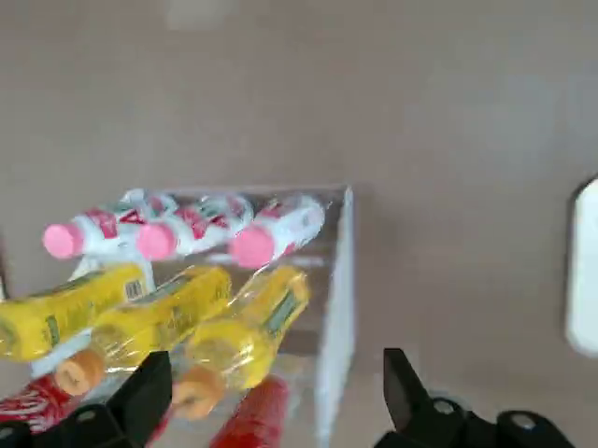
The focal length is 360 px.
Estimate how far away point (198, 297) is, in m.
0.400
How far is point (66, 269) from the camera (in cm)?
67.2
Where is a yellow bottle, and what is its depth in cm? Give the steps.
Pixel: (231, 350)
Edges: (217, 317), (266, 373)
Span in pixels = √((266 - 217)² + (373 - 317)²) = 74 px
True span ≈ 5.9 cm
Distance = focal length × true span / span in pixels = 360 × 5.9 / 74 = 28.7 cm
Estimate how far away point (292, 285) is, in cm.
40.2
